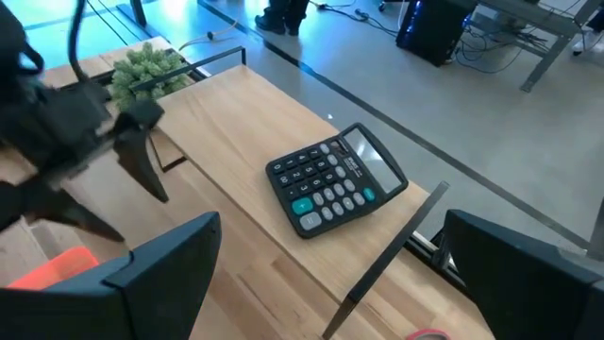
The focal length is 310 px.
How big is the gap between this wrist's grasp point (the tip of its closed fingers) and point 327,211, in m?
0.253

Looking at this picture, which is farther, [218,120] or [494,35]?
[494,35]

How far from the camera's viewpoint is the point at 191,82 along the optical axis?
1.958ft

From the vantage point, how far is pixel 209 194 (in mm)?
558

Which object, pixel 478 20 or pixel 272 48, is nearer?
pixel 272 48

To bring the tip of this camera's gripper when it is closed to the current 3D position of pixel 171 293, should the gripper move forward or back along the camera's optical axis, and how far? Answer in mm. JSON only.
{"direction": "back", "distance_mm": 34}

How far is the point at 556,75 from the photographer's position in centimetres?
323.8

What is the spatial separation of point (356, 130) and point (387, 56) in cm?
289.8

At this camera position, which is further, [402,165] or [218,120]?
[402,165]

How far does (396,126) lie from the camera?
234.1 cm

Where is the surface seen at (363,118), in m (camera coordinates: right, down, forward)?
(0.428, -0.405, 2.354)

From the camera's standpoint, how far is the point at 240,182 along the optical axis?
0.396 meters

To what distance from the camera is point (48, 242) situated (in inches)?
18.14

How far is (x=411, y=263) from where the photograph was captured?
52.0 cm

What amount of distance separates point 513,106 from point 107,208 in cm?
319.3

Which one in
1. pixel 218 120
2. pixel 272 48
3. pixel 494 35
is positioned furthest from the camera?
pixel 494 35

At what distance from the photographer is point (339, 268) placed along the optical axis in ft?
1.099

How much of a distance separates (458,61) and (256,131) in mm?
3315

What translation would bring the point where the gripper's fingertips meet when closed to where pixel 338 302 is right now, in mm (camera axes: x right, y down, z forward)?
(21, 118, 209)

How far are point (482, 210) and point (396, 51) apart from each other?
1.903 metres

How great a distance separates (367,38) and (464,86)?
3.614ft

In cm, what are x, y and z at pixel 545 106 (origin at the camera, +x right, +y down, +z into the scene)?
(220.0, -60.2, 280.4)

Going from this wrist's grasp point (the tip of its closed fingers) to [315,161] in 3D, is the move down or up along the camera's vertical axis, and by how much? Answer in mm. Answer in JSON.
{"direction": "up", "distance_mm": 31}

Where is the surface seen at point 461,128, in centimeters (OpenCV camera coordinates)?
(122.6, -33.8, 243.1)

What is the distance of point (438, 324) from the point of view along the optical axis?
1.511 ft

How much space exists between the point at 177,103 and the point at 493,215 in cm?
199.8

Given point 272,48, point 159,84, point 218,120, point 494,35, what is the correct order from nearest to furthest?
point 218,120 → point 159,84 → point 272,48 → point 494,35
